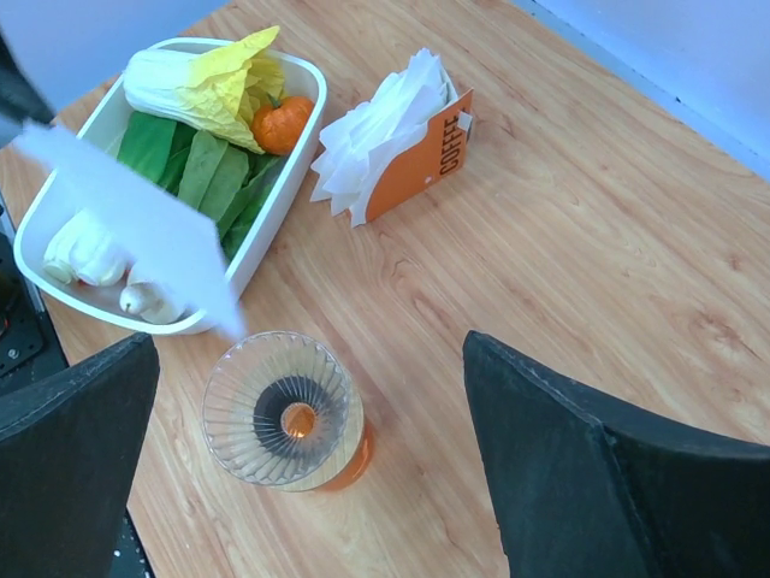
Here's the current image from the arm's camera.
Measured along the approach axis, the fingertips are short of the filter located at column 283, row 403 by 97 millimeters.
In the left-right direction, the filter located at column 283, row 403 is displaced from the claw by 15 millimeters to the left.
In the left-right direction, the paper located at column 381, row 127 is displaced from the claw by 71 millimeters to the right.
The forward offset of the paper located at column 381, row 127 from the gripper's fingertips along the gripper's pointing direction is 342 millimeters.
